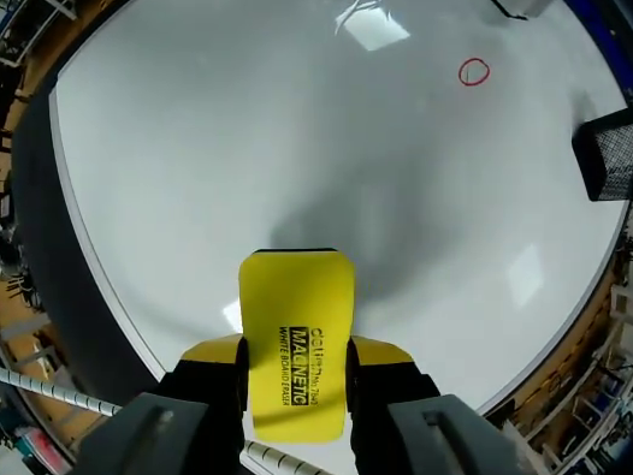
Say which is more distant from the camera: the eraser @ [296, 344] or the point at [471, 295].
The point at [471, 295].
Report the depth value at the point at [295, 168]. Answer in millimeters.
149 millimeters.
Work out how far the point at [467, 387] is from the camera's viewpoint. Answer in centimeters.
15.9 centimeters.
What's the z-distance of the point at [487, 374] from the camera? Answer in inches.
6.2 inches.
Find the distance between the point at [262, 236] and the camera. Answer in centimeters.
15.2 centimeters.
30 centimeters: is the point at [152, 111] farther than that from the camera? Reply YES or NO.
NO.
